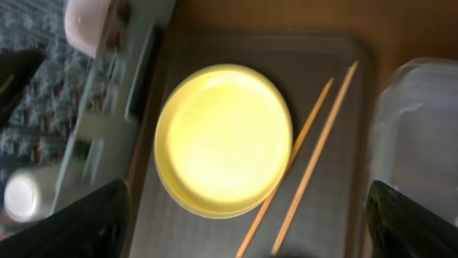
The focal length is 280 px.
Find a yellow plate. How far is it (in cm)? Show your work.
Pixel: (223, 137)
Opposite edges: (204, 215), (241, 67)
Size in the image = sqrt((241 - 204)^2 + (215 - 67)^2) = 153 px
True size: about 19.5 cm
Distance from the camera = focal length * true size / size in the image = 280 * 19.5 / 153 = 35.7 cm
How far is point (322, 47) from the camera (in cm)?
35.1
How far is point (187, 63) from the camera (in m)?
0.412
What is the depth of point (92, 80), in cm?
33.6
